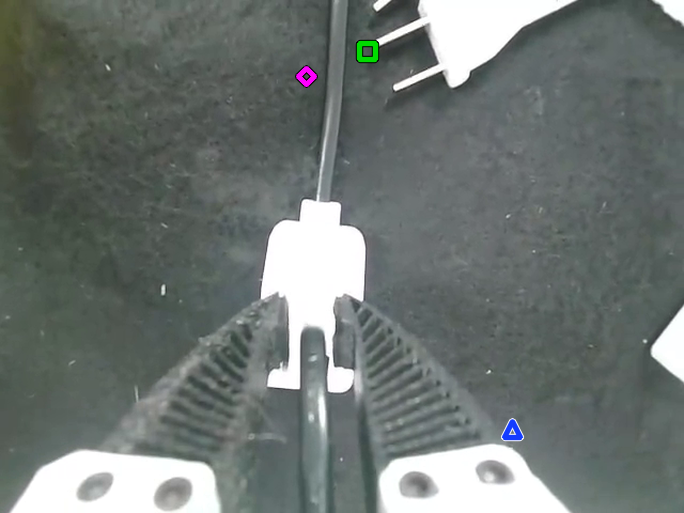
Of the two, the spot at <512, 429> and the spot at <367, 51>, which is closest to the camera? the spot at <367, 51>
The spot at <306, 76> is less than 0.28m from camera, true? yes
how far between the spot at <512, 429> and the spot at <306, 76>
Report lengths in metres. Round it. 0.12m
